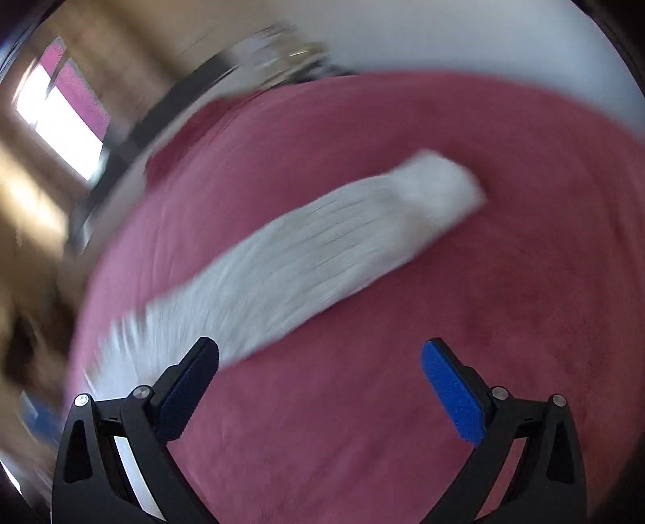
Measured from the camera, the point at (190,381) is 7.8 cm away.
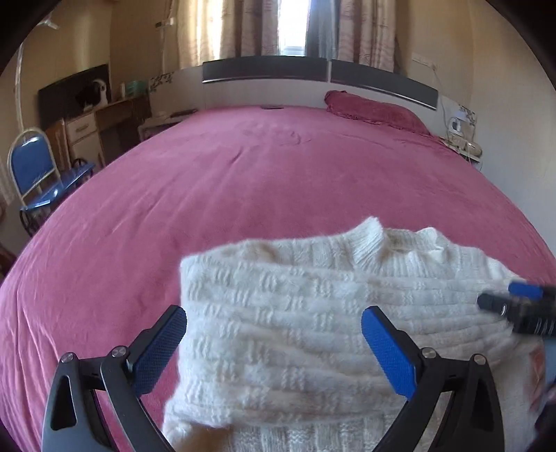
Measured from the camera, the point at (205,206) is 28.3 cm away.
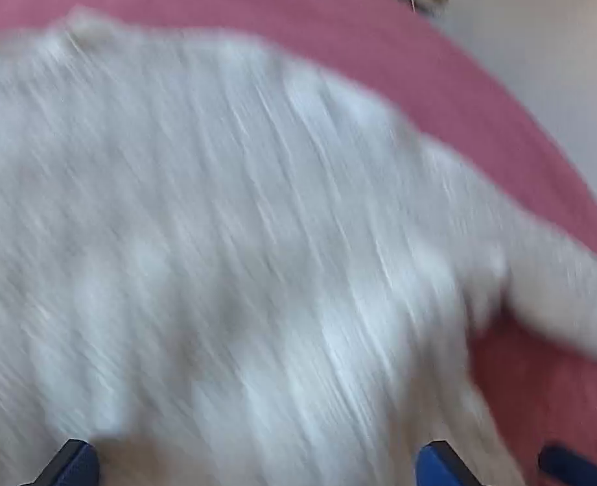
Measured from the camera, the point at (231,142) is 23.1 cm away.
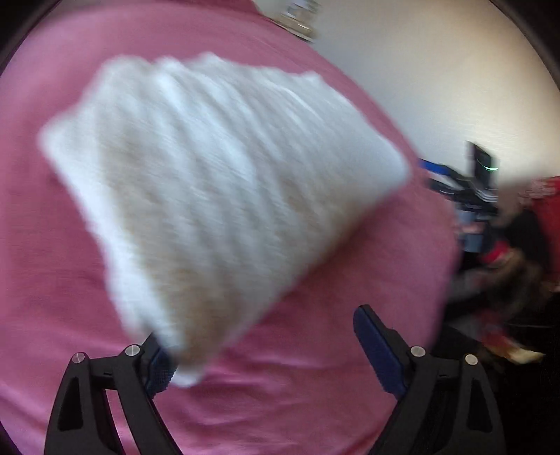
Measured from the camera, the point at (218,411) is 10.4 cm away.
